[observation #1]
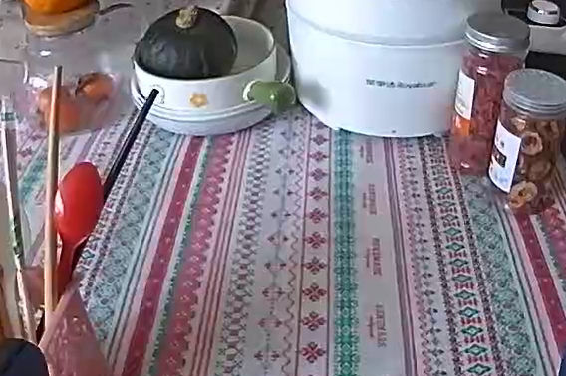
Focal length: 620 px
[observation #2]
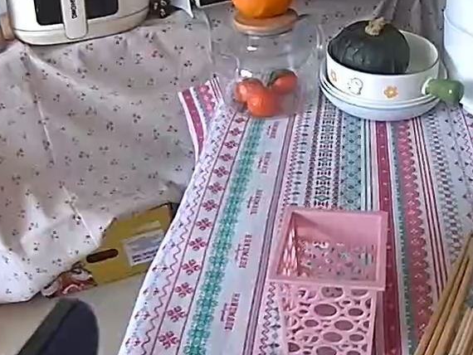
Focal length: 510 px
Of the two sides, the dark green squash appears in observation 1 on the left.
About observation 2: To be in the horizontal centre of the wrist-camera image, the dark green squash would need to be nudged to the left.
